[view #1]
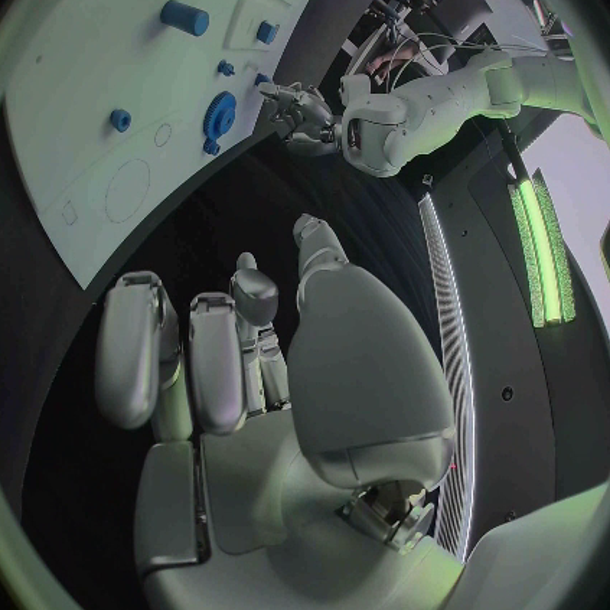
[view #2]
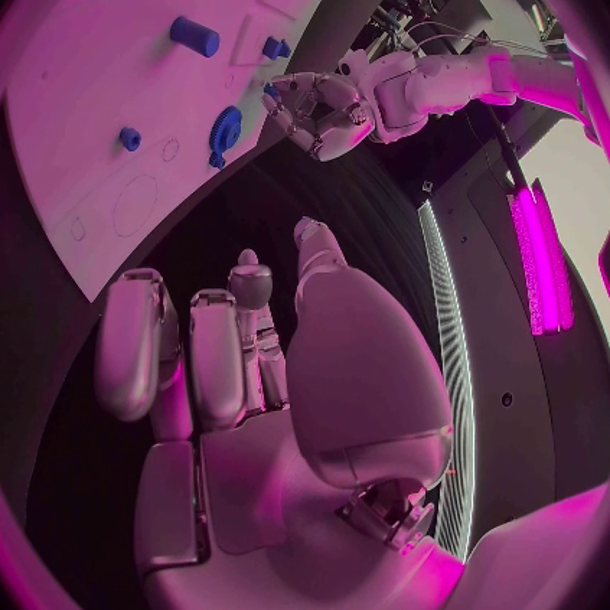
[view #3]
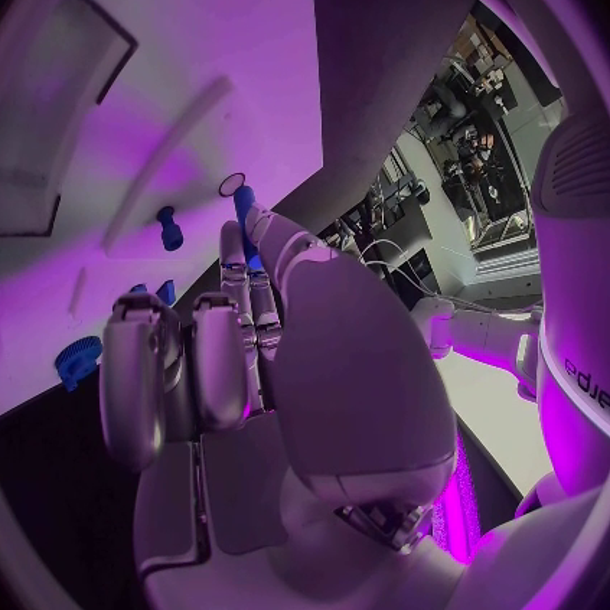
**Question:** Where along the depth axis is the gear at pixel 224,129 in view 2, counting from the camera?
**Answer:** about 20.5 cm

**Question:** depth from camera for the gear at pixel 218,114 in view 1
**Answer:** about 19.4 cm

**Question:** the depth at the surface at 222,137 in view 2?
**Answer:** about 21.2 cm

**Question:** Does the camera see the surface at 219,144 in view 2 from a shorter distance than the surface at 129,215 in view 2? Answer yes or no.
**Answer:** no

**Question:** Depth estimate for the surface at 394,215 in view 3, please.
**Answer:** about 133.3 cm

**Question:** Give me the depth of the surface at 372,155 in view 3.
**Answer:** about 28.8 cm

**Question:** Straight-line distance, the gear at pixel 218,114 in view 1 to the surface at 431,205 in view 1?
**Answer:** about 345.7 cm

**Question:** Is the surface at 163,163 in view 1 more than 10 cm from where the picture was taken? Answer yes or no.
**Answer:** yes

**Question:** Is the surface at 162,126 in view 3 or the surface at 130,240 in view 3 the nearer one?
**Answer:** the surface at 162,126 in view 3

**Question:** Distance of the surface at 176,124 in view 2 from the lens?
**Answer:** about 13.8 cm

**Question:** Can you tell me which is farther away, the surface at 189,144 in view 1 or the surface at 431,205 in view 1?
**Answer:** the surface at 431,205 in view 1

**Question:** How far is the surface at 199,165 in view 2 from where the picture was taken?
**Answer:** about 22.3 cm

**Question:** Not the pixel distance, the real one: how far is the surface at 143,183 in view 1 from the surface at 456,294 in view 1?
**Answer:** about 242.1 cm

